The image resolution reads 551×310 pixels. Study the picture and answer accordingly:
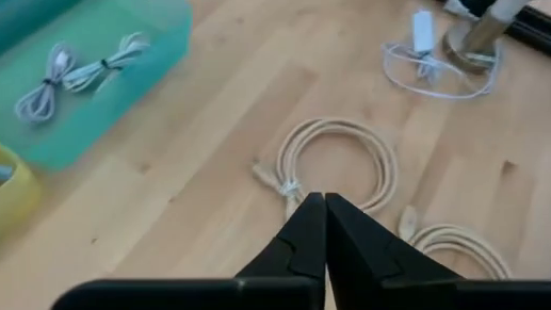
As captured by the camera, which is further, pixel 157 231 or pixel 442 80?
pixel 442 80

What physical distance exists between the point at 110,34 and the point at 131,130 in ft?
0.515

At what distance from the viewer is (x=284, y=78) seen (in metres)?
0.482

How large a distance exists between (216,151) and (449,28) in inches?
17.54

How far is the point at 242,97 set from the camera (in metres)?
0.461

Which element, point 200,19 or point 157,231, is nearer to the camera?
point 157,231

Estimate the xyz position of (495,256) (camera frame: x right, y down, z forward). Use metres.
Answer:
(0.255, 0.118, 0.391)

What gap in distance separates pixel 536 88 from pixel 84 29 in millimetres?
688

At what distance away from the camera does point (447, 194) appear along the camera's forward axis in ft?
1.416

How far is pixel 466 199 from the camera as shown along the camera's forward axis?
0.432 m

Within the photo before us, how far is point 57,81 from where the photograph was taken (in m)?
0.418

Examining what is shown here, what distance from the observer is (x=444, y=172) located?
1.461 feet

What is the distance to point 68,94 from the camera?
16.75 inches

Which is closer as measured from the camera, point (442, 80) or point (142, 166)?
point (142, 166)

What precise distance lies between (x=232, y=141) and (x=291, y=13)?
248mm

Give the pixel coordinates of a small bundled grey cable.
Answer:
(80,70)

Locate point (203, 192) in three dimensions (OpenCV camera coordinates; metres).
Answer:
(-0.082, 0.042, 0.398)

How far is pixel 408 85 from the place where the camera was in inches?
19.74
